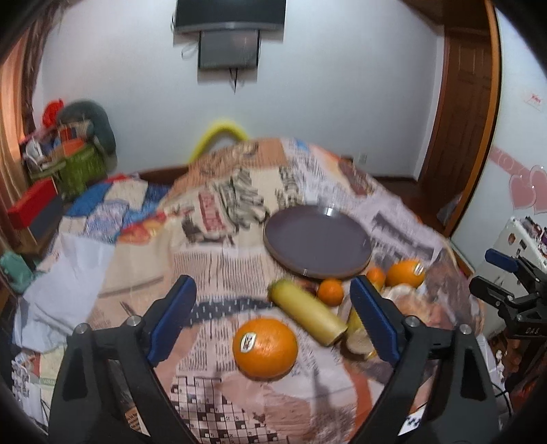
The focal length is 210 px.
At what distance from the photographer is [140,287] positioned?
276 millimetres

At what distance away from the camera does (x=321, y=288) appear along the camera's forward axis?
264 millimetres

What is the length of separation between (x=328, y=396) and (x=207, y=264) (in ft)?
0.791

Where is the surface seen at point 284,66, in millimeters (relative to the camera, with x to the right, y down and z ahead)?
(74, -1094, 1202)

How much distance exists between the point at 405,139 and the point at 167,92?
87.35 inches

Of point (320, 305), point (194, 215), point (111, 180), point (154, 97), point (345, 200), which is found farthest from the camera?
point (154, 97)

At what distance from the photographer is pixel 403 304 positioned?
8.52 inches

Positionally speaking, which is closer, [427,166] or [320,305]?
[320,305]

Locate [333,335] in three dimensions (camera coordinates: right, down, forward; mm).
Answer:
(65, 127, 200)

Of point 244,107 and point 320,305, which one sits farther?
point 244,107

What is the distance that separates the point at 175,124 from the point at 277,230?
1.351 metres

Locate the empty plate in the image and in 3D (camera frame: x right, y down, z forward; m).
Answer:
(318,246), at (0.076, 0.046, 0.362)

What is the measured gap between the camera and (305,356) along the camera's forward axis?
19.7cm

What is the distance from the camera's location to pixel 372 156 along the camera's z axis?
1.833 m

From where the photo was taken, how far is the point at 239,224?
394 mm

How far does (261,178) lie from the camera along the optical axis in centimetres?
57.7

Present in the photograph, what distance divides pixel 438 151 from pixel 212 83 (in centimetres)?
222.0

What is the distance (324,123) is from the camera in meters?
1.540

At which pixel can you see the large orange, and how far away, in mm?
(265, 348), 165 mm
